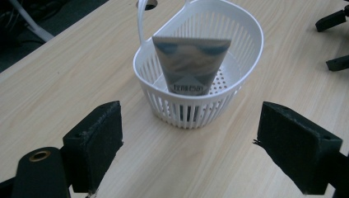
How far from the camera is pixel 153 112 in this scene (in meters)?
0.263

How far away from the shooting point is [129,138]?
25.2cm

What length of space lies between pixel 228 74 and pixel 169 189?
194 mm

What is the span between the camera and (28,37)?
1362mm

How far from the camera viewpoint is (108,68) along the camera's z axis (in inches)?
12.45

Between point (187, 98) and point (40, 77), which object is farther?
point (40, 77)

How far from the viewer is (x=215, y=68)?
16.7 centimetres

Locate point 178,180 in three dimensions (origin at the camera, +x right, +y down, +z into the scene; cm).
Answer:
(0.4, 10.2, 22.3)

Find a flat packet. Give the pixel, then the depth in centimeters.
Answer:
(190, 63), 15.6 centimeters

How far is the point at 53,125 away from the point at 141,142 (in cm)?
13.8

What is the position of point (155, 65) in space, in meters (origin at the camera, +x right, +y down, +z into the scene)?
(-0.026, -0.044, 0.237)

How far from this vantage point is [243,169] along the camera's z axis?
0.227m

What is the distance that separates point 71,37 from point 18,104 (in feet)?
0.524

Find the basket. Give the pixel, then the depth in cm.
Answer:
(247, 45), 23.7 cm

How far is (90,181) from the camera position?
66 millimetres

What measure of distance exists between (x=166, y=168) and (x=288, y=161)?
0.577 feet

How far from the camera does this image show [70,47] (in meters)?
0.347

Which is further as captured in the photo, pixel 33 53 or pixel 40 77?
pixel 33 53

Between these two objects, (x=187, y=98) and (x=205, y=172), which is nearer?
(x=187, y=98)
